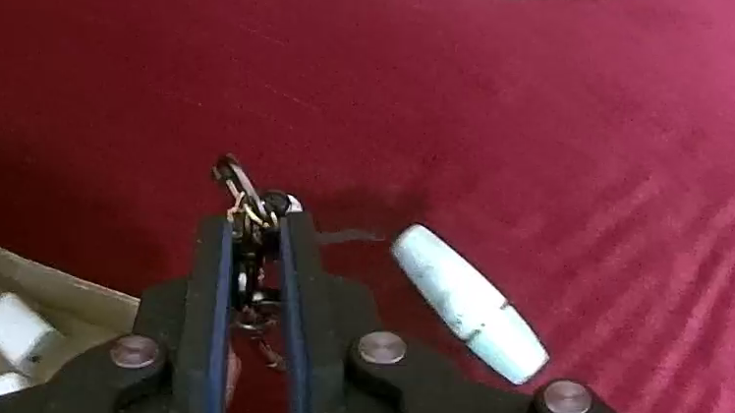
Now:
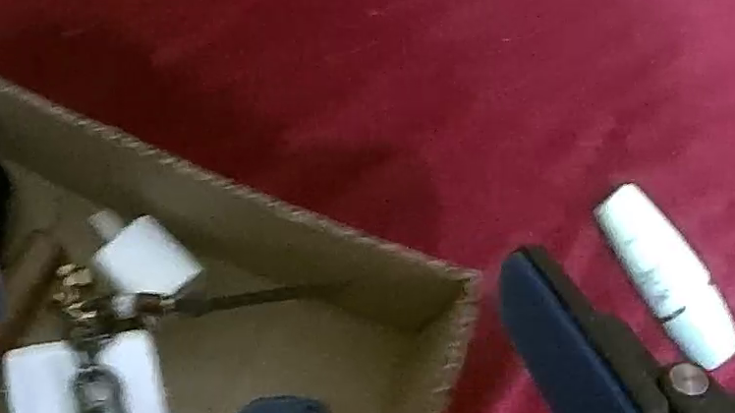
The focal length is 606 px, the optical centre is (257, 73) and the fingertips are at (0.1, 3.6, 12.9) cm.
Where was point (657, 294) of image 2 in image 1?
[454, 319]
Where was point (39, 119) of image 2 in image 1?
out of view
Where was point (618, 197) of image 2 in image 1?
[408, 237]
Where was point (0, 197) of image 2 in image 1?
out of view
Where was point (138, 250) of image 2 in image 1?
[6, 317]
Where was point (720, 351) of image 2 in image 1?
[526, 365]
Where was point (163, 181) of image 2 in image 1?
[20, 271]
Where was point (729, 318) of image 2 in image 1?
[534, 333]
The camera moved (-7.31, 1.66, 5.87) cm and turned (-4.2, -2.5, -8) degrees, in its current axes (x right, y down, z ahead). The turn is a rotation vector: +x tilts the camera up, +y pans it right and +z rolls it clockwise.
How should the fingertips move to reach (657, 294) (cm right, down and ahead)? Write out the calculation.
Same point in image 1: (454, 319)
Lens distortion: too large to triangulate
Depth by eye ≈ 18.8 cm
Right of the camera ≈ 15.7 cm
Down from the camera ≈ 8.7 cm
Offset = (right, down, depth) - fingertips = (15.7, 8.7, 18.8) - (0.1, 3.6, 12.9) = (15.6, 5.1, 5.9) cm
Between the fingers? no
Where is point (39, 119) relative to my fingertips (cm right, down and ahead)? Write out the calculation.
Same point in image 1: out of view, so can't triangulate
Depth by eye ≈ 19.2 cm
Right of the camera ≈ -7.2 cm
Down from the camera ≈ 1.5 cm
Offset = (right, down, depth) - fingertips = (-7.2, 1.5, 19.2) - (0.1, 3.6, 12.9) = (-7.3, -2.1, 6.3) cm
Between the fingers? no
